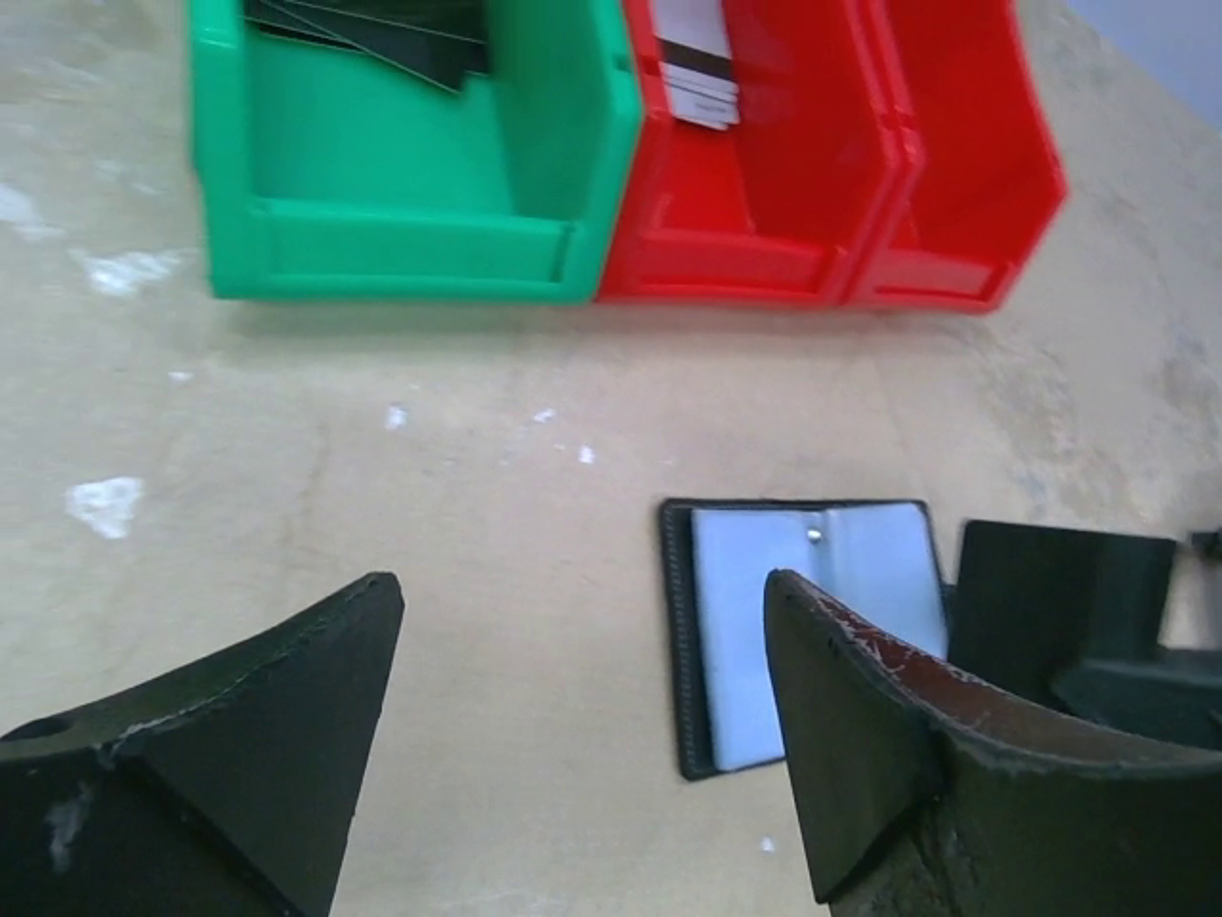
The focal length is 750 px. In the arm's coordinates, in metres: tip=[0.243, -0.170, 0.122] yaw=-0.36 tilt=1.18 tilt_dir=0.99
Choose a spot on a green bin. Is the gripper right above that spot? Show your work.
Green bin: pixel (354, 180)
Going straight down, the gripper lands at: (430, 627)
Error right in the picture ≈ -0.041 m
Error up in the picture ≈ 0.150 m
Picture right, in the arm's axes = (cos(yaw), sin(yaw)) = (cos(-0.36), sin(-0.36)) = (0.936, -0.352)
Picture up, in the arm's axes = (-sin(yaw), cos(yaw)) = (0.352, 0.936)
Move = error right × picture right + error up × picture up = -0.041 × (0.936, -0.352) + 0.150 × (0.352, 0.936) = (0.014, 0.155) m
New position = tip + move = (0.243, -0.170) + (0.014, 0.155) = (0.257, -0.015) m
Distance to move = √(0.014² + 0.155²) = 0.156 m
Lined up (within 0.02 m)? 0.156 ≥ 0.02, so no
